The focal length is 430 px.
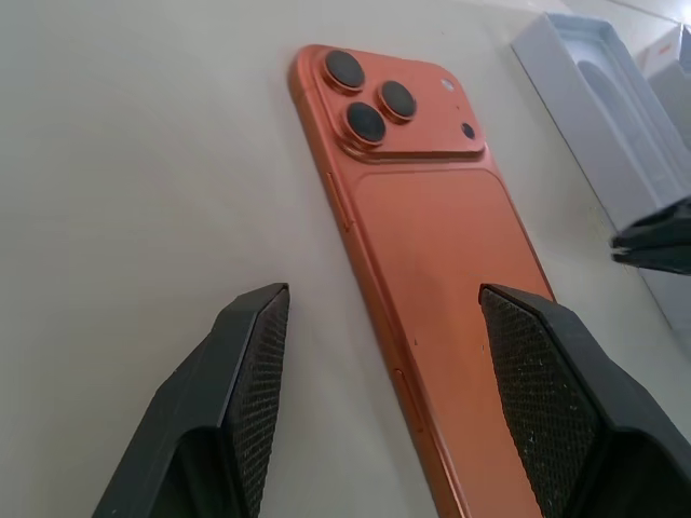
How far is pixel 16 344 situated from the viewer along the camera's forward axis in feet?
0.25

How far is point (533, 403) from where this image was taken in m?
0.07

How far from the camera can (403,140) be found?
0.457 ft

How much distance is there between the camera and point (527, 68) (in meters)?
0.23

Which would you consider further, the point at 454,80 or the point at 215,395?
the point at 454,80

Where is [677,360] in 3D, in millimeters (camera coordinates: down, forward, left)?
(50, 208, -165)

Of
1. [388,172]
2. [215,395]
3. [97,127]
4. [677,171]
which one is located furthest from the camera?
[677,171]

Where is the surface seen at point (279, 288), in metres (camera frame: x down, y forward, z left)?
(0.007, 0.101, 0.016)

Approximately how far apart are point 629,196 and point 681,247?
0.321 ft

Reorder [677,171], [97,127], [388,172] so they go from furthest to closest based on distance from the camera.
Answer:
[677,171] → [388,172] → [97,127]

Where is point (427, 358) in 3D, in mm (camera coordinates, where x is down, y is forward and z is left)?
(26, 112, -22)

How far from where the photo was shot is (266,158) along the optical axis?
12.1 centimetres

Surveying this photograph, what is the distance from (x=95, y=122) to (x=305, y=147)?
0.183ft

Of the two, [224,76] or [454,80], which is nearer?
[224,76]

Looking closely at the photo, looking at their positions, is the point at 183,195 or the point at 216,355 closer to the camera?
the point at 216,355

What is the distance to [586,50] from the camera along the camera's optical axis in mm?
263

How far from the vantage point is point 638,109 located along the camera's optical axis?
25.9 centimetres

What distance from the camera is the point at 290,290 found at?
0.355ft

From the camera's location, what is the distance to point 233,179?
0.369 ft

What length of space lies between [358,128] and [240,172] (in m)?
0.04

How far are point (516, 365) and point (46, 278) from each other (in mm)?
94

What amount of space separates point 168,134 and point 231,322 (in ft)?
0.20

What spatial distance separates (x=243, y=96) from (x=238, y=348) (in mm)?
85
